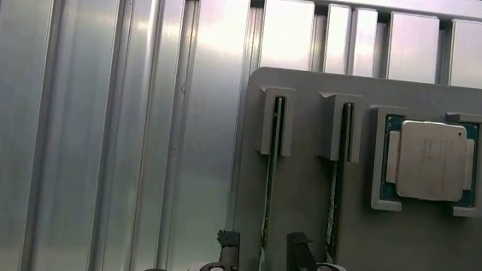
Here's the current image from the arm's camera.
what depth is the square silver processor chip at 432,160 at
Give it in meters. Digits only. 0.185
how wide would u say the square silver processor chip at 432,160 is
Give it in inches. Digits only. 1.5
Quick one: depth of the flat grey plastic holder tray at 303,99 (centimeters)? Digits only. 19.9
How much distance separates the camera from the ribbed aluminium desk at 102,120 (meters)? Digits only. 0.200
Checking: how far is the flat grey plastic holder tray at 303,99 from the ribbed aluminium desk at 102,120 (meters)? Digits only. 0.120
